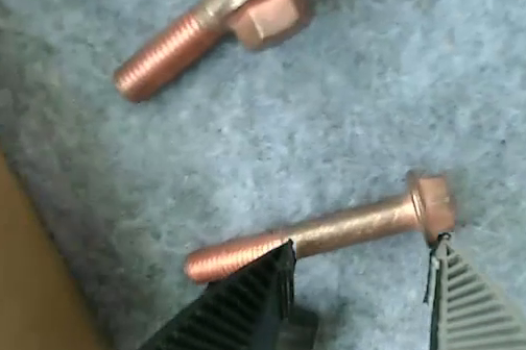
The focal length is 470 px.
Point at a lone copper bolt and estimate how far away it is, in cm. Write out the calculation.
Location: (321, 229)
Edges: (218, 243), (453, 201)
Size in pixels = sqrt((453 - 218)**2 + (243 - 201)**2) = 239 px
Real size ~ 6.6 cm
Depth = focal length * real size / size in pixels = 470 * 6.6 / 239 = 13.0 cm
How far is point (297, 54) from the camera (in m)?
0.116
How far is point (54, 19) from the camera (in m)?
0.111
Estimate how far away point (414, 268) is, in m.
0.140
